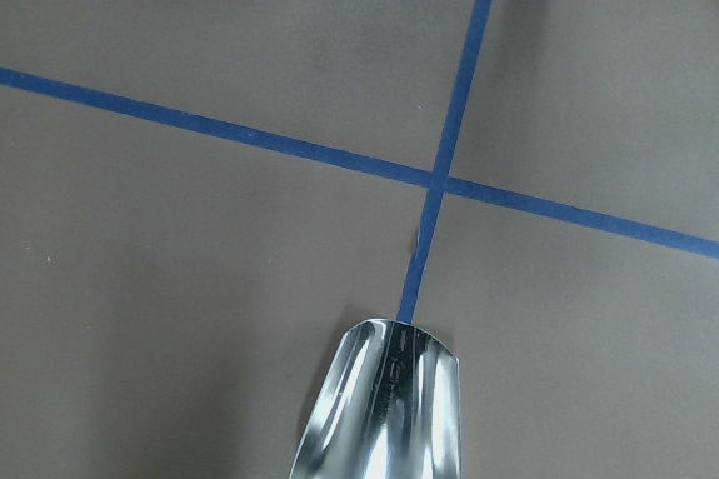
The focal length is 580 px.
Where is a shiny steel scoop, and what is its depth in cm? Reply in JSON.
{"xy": [375, 472], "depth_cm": 33.5}
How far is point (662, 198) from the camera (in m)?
0.360
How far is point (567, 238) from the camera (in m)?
0.359
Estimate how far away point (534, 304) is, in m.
0.360
